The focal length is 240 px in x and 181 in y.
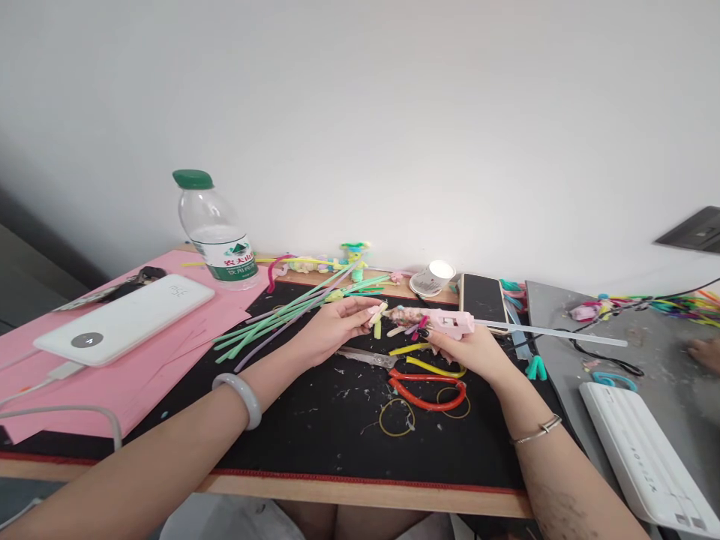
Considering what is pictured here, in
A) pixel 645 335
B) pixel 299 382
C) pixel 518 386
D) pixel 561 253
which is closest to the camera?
pixel 518 386

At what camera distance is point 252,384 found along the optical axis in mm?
247

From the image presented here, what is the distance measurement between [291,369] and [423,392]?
16.4cm

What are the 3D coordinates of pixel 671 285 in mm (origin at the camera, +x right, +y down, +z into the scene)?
(644, 43, 401)

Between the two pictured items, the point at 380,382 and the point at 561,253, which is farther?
the point at 561,253

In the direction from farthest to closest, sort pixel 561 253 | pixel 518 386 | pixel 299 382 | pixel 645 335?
1. pixel 561 253
2. pixel 645 335
3. pixel 299 382
4. pixel 518 386

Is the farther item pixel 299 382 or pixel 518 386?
pixel 299 382

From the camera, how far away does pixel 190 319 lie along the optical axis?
36.6 cm

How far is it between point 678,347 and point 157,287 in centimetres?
84.5

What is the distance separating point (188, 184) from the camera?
11.12 inches

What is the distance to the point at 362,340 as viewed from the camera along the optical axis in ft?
1.14

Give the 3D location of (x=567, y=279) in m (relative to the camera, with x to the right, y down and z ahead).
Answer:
(0.467, 0.028, 0.471)

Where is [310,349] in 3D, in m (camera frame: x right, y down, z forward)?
(-0.050, 0.114, 0.264)

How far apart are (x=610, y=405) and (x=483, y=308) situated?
0.684 feet

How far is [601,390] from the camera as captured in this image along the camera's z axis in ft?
0.86

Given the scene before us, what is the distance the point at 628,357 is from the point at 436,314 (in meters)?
0.37

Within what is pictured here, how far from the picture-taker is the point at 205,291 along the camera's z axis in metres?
0.38

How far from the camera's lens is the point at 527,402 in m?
0.22

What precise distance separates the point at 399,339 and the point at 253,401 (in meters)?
0.20

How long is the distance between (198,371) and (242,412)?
112mm

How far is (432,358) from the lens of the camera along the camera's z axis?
327mm

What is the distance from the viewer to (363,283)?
452mm
